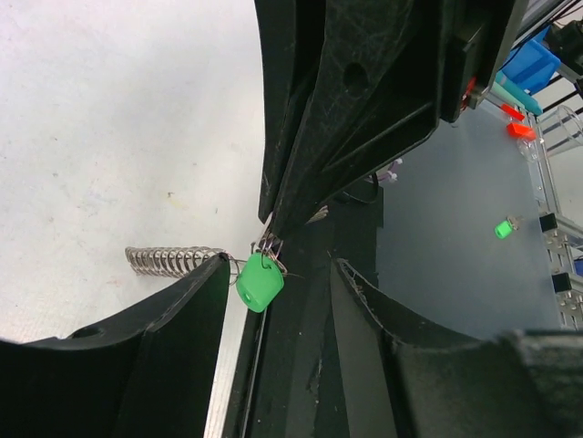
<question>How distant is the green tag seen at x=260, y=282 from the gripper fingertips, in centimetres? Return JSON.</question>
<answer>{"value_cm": 2.0}</answer>
